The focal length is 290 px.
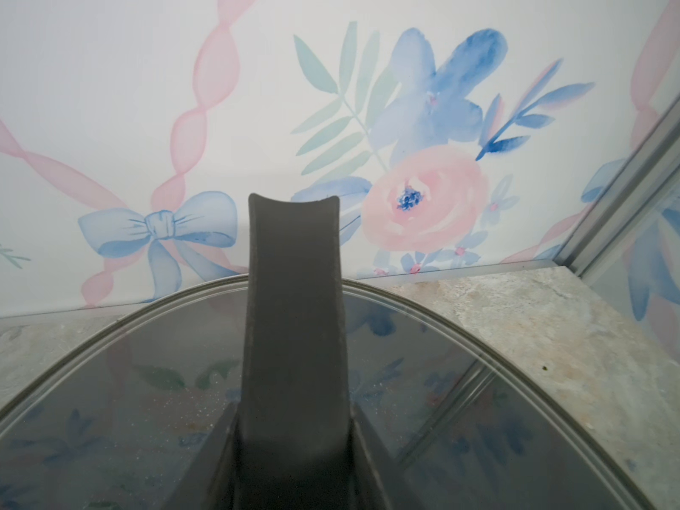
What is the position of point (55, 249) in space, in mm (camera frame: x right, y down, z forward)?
(-276, -5, 238)

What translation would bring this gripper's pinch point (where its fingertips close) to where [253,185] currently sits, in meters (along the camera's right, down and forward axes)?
(-0.070, -0.113, 0.171)

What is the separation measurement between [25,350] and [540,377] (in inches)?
18.96

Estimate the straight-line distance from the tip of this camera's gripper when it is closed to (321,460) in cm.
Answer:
2.1

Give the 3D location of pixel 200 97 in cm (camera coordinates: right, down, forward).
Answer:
(-11.0, -11.5, 21.1)

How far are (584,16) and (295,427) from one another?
357 millimetres

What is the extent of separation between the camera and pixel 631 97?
327mm

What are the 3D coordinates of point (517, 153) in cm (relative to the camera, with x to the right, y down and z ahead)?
(18.2, -9.9, 33.0)

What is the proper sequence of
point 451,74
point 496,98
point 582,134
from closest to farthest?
point 451,74, point 496,98, point 582,134

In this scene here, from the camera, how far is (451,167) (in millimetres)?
318

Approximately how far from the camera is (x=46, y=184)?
0.21m

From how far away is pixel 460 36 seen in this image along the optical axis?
0.799 ft

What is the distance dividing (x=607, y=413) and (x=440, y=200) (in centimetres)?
22.5

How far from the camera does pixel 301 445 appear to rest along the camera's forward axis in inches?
2.98

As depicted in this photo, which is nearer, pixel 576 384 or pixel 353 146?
pixel 353 146

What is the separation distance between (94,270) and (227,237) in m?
0.14

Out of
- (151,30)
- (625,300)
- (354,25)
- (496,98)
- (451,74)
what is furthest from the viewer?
(625,300)

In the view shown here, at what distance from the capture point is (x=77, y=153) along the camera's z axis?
0.663 ft

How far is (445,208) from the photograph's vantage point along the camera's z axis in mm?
349

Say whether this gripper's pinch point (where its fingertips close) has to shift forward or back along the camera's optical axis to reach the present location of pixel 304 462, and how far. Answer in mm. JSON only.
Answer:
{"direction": "back", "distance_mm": 21}

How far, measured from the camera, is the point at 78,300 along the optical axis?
274 mm

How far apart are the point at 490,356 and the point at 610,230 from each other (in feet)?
1.12

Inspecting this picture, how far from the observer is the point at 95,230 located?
0.24 m

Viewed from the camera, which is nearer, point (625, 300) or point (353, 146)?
point (353, 146)

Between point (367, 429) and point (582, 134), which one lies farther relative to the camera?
point (582, 134)

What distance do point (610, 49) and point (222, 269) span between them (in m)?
0.41

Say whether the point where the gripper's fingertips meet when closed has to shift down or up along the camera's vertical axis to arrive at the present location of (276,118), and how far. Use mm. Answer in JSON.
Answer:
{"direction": "up", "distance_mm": 159}
